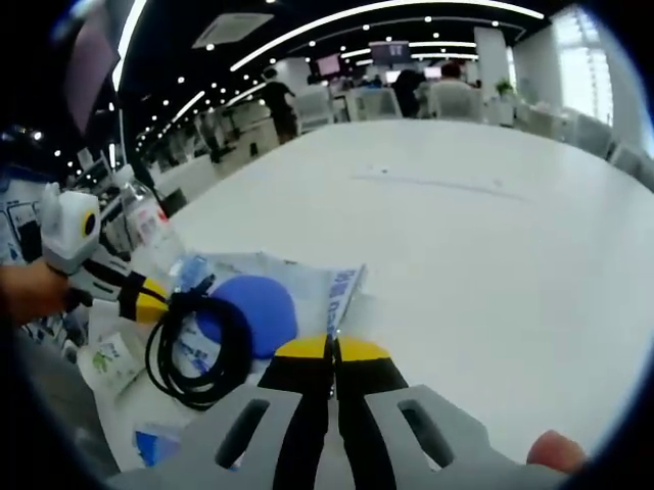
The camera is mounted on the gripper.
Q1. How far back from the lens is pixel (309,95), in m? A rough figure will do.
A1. Roughly 2.31 m.

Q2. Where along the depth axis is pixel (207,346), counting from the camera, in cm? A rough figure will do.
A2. 15 cm, roughly.

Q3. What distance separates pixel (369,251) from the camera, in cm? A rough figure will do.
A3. That's 21 cm.

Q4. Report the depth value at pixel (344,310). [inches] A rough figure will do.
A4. Its depth is about 6 in.

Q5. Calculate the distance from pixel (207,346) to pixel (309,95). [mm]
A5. Roughly 2916 mm.

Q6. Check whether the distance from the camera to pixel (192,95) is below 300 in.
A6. yes

